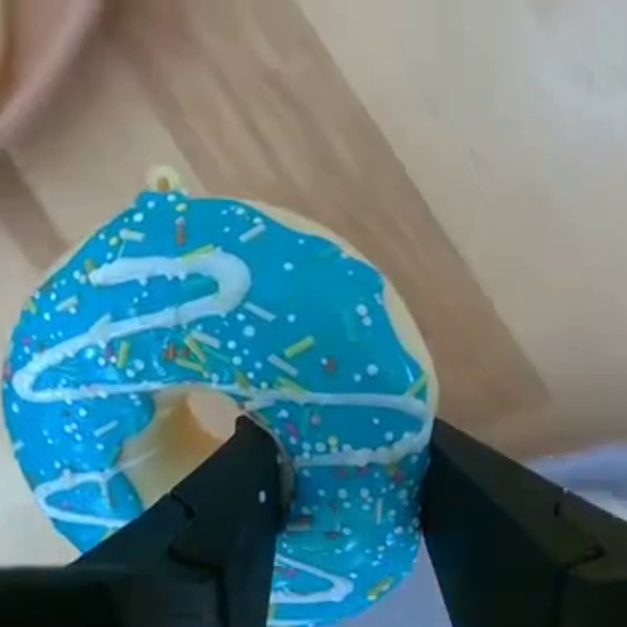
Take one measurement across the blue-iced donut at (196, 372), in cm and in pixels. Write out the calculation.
Actual size: about 7.0 cm
Opposite edges: (21, 314), (422, 477)
Size in the image = sqrt((422 - 21)^2 + (477 - 314)^2) = 433 px
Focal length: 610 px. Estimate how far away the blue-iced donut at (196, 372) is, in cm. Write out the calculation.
Distance = focal length * actual size / size in the image = 610 * 7.0 / 433 = 9.9 cm
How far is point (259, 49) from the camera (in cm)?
15.4
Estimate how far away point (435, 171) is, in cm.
15.1
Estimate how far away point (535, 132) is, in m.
0.145
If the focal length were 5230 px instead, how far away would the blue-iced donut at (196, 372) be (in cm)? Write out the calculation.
Distance = focal length * actual size / size in the image = 5230 * 7.0 / 433 = 84.5 cm
